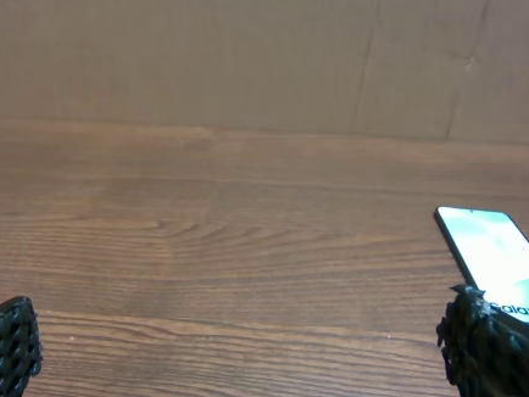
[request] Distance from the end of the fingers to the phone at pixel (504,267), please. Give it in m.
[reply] That's about 0.36 meters.
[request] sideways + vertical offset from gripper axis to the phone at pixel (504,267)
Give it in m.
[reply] Move 0.24 meters right and 0.15 meters down.
